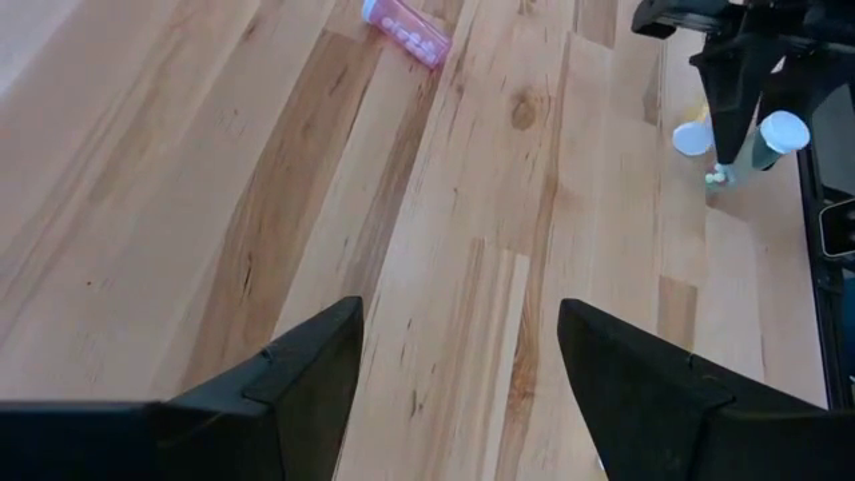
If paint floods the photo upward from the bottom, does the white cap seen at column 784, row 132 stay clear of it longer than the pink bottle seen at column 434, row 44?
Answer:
no
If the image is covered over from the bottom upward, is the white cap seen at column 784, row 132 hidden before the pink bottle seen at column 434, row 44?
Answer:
yes
